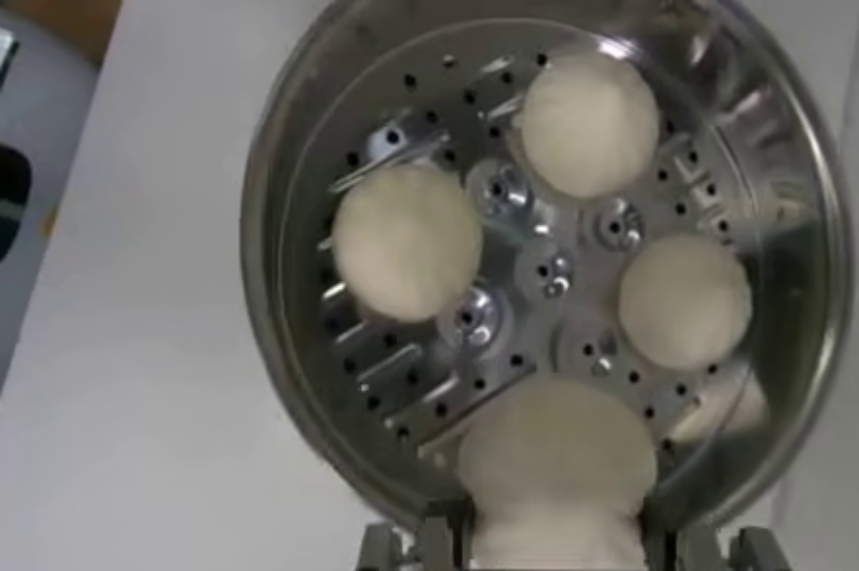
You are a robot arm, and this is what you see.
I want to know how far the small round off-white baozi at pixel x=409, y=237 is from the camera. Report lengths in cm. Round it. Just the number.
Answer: 31
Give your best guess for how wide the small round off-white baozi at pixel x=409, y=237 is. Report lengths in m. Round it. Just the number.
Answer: 0.07
